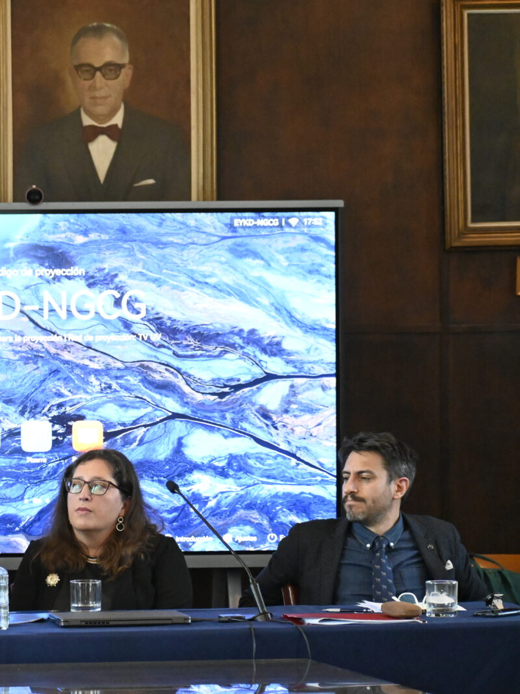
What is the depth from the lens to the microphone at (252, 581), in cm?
790.0
